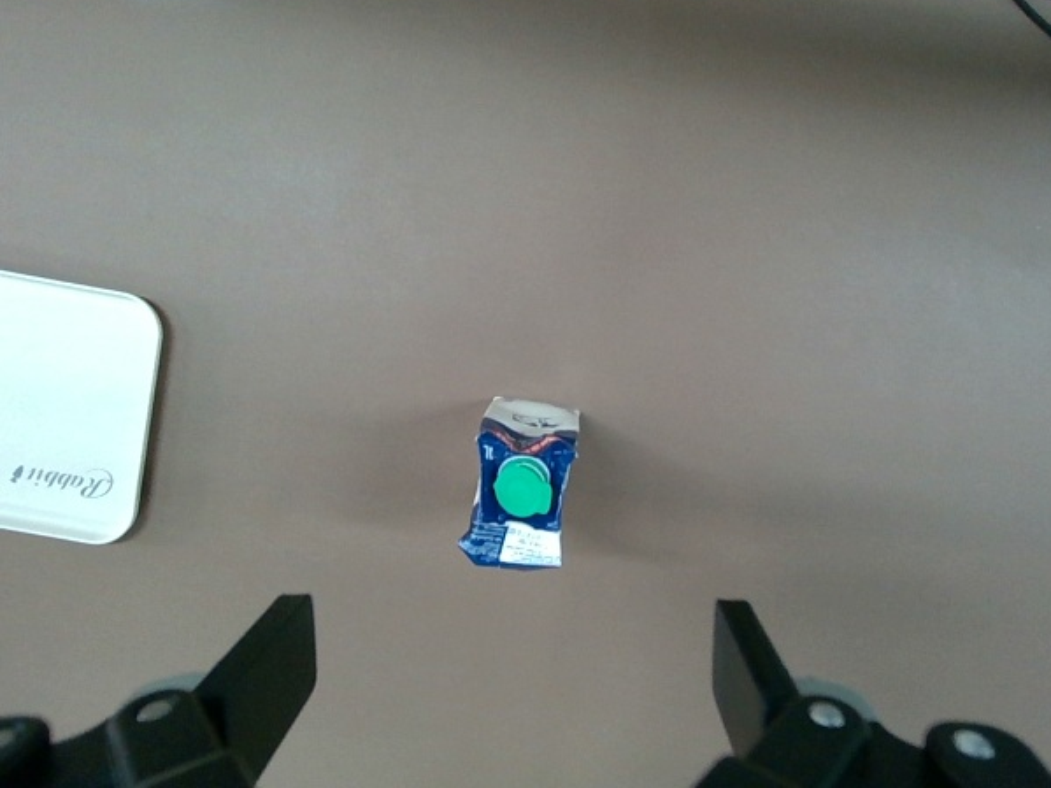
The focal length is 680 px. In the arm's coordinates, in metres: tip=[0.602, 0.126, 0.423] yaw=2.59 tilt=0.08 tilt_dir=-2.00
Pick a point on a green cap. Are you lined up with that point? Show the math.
Green cap: at (523, 490)
Spot straight below the gripper: (548, 450)
Offset right in the picture: about -0.014 m
Offset up in the picture: about -0.021 m
Picture right, in the arm's axes = (cos(yaw), sin(yaw)) = (cos(2.59), sin(2.59)) = (-0.852, 0.524)
Picture up, in the arm's axes = (-sin(yaw), cos(yaw)) = (-0.524, -0.852)
Move = offset right * picture right + offset up * picture up = -0.014 * (-0.852, 0.524) + (-0.021) * (-0.524, -0.852) = (0.023, 0.011) m
Target = tip + move = (0.602, 0.126) + (0.023, 0.011) = (0.625, 0.137) m
Length of the move = sqrt(0.023^2 + 0.011^2) = 0.025 m
Lined up (within 0.02 m)? 0.025 >= 0.02, so no
